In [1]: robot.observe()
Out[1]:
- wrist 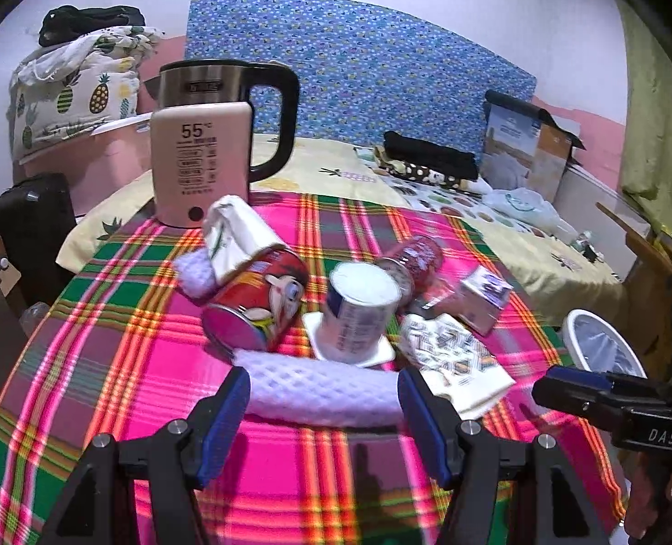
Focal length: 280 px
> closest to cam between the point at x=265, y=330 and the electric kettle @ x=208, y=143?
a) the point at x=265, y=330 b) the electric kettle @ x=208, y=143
a
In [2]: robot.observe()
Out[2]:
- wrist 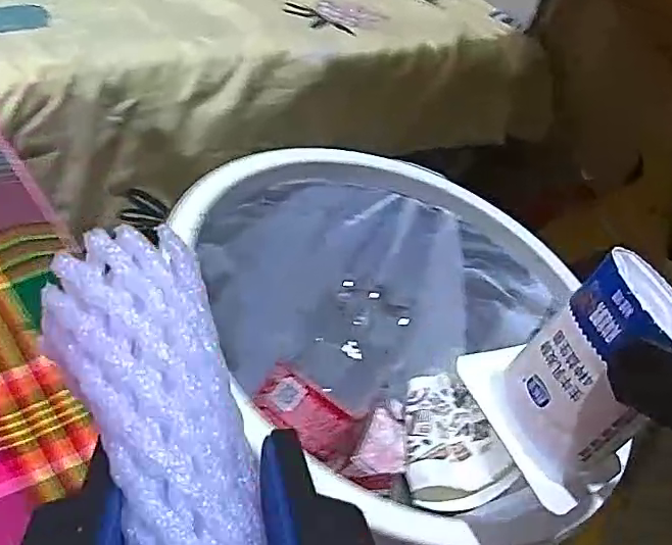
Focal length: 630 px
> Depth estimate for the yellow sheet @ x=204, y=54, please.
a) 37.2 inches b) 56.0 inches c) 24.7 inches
c
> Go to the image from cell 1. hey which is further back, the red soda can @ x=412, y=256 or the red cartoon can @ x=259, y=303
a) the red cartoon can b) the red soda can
b
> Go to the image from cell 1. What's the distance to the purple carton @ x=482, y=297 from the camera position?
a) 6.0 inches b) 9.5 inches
b
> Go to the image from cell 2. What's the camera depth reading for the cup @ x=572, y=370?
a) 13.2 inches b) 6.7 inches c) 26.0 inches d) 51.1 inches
b
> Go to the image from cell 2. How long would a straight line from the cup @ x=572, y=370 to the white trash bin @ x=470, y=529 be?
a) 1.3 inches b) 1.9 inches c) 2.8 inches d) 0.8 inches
c
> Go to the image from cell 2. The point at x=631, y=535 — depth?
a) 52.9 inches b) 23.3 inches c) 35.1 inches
c
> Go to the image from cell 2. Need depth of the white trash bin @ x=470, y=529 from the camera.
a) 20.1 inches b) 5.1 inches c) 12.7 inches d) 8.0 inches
d
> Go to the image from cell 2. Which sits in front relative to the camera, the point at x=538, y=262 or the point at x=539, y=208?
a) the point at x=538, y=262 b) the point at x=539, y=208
a
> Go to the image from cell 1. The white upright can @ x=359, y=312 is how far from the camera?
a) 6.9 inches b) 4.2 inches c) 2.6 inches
a
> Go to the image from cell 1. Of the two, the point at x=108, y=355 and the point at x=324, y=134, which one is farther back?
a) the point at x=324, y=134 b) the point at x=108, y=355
a
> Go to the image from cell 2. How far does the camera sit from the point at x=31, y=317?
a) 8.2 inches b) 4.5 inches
a
